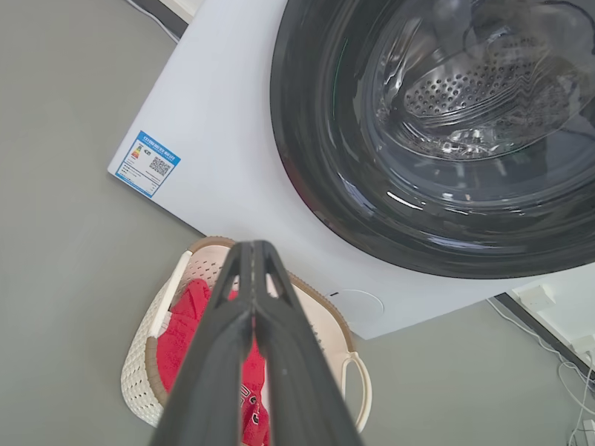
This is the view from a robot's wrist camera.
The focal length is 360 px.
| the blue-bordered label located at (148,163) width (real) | 7.0 centimetres |
